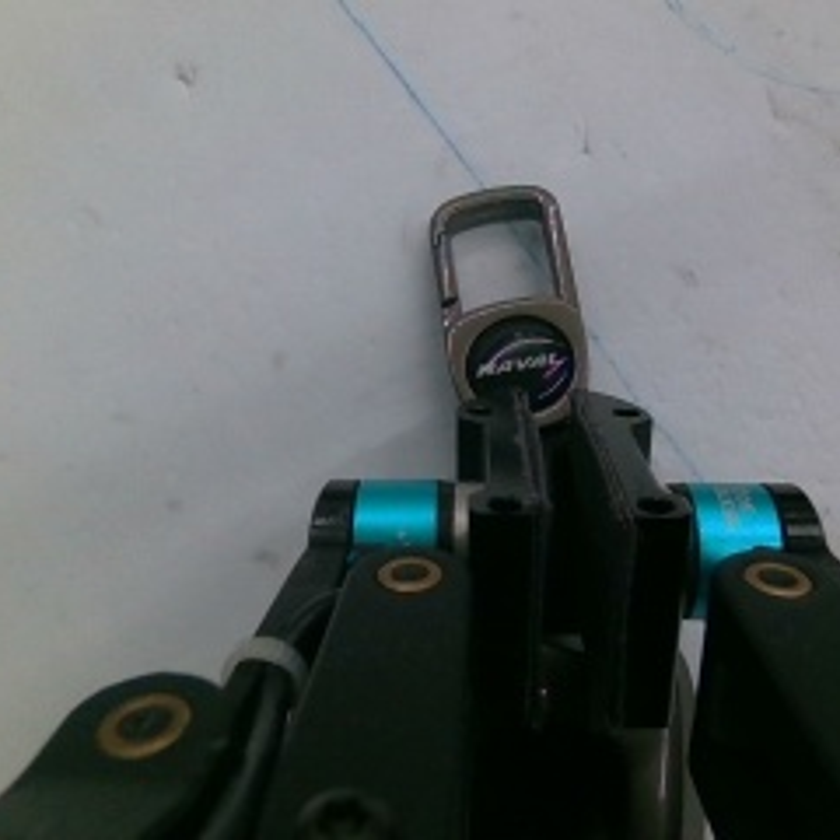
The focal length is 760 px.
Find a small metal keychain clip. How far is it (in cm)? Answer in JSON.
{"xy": [516, 341], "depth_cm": 9.6}
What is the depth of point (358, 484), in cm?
8.7
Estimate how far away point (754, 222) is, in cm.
12.9
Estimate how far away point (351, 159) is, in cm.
13.2
